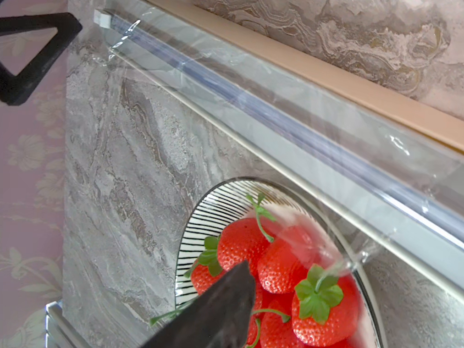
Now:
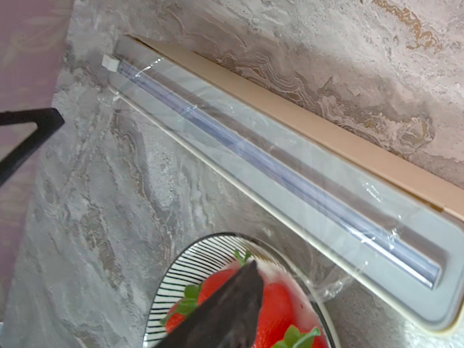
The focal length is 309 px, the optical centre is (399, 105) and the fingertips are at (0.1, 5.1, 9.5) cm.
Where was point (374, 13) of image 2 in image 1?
out of view
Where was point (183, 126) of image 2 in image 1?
[183, 82]
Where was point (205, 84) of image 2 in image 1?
[198, 32]
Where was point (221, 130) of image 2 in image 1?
[219, 83]
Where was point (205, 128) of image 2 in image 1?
[203, 82]
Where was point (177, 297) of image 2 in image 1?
[198, 252]
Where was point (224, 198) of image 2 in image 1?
[235, 151]
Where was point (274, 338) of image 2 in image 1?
[297, 278]
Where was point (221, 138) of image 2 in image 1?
[221, 91]
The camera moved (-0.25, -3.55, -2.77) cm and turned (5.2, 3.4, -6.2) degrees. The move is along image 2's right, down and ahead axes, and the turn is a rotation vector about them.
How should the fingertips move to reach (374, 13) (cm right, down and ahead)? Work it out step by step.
Same point in image 1: out of view, so can't triangulate
Depth ≈ 24.6 cm
Right of the camera ≈ -2.0 cm
Down from the camera ≈ -6.9 cm
Offset = (right, down, depth) − fingertips = (-2.0, -6.9, 24.6) − (0.1, 5.1, 9.5) = (-2.1, -12.0, 15.1) cm
Between the fingers? no
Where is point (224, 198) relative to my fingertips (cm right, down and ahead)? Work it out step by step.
Same point in image 1: (235, 151)
Lens distortion: small, but non-square pixels can throw off triangulation
Depth ≈ 29.2 cm
Right of the camera ≈ -16.6 cm
Down from the camera ≈ 8.2 cm
Offset = (right, down, depth) − fingertips = (-16.6, 8.2, 29.2) − (0.1, 5.1, 9.5) = (-16.7, 3.1, 19.7) cm
Between the fingers? no
